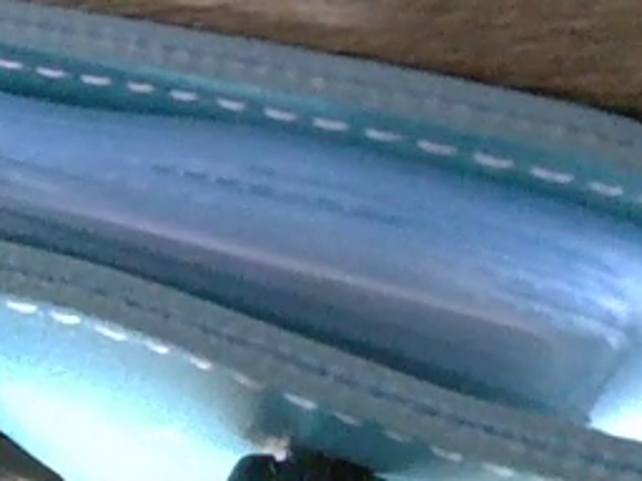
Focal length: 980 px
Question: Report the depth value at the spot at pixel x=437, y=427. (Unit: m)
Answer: 0.062 m

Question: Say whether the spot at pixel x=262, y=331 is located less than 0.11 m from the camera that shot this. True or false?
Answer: True

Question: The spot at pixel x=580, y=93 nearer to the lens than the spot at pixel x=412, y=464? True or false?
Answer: True

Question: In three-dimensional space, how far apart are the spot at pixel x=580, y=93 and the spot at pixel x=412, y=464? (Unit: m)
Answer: 0.036 m

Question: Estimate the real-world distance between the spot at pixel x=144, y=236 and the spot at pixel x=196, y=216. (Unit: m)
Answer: 0.004 m

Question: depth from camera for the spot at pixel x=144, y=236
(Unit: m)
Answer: 0.063 m

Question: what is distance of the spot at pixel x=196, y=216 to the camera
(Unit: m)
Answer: 0.061 m

